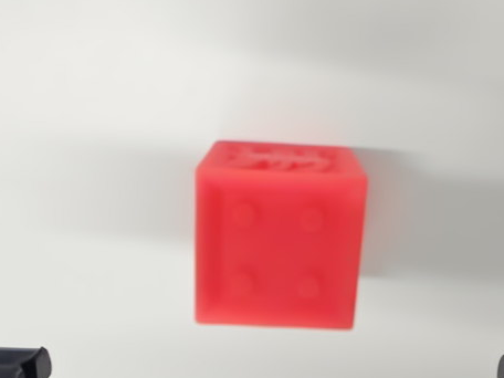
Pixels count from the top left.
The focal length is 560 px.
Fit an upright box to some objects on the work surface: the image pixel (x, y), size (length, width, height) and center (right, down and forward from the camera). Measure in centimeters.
- red cube block: [280, 227], [5.4, 5.3, 5.1], [1.0, 1.3, 20.2] cm

